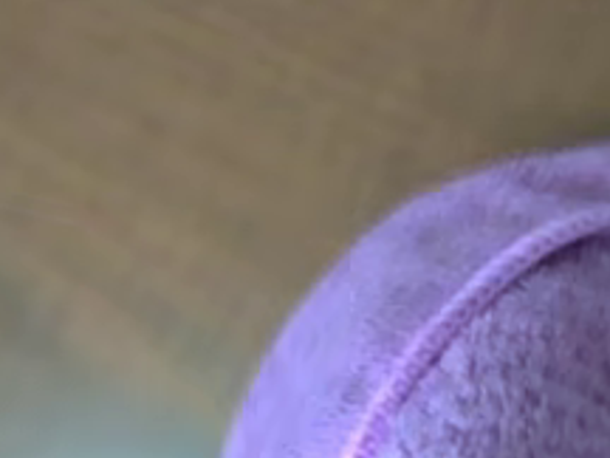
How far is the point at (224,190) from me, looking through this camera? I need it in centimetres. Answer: around 22.5 centimetres
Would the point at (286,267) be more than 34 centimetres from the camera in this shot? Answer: no
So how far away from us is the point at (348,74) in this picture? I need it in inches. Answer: around 8.8 inches
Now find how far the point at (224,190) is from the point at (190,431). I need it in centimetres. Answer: around 5.7 centimetres
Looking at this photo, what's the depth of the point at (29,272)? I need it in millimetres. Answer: around 233 millimetres
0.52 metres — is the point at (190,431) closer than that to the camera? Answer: yes
